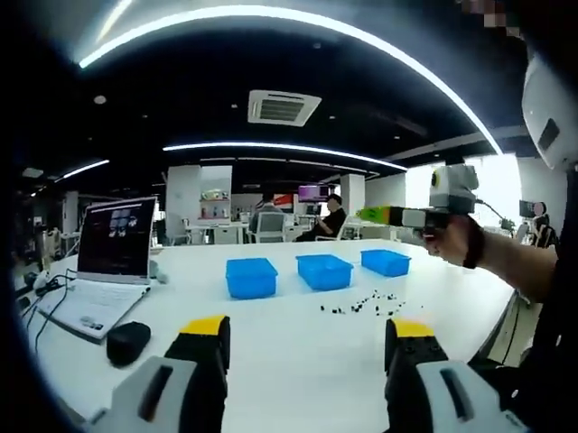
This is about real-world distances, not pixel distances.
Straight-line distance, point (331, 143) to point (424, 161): 245cm.
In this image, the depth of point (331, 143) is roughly 369cm.
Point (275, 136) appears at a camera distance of 335cm.
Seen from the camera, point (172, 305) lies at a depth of 32cm.
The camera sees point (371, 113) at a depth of 237cm.
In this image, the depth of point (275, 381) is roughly 17cm.
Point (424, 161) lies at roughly 385cm from the camera.
